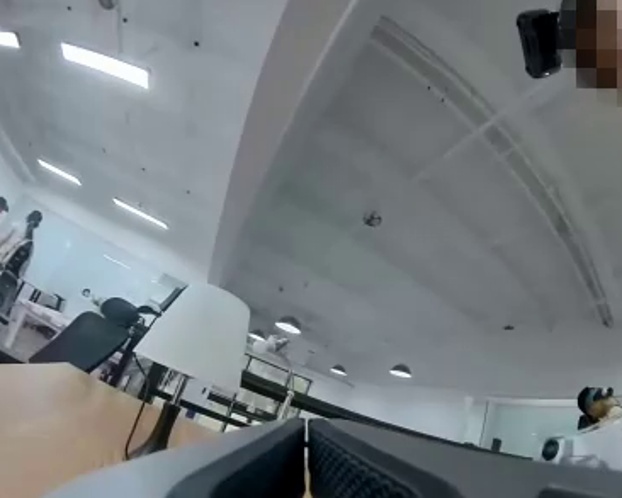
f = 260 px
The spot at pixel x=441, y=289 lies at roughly 3.9 m from the camera.
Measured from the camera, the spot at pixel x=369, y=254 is 3.9 m away.
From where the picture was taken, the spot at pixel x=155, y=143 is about 3.7 m away.
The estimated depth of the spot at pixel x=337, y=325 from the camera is 5.6 m.
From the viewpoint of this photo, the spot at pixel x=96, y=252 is 4.6 m away.
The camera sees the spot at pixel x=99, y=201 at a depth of 5.0 m.
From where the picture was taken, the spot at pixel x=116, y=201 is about 5.0 m away.
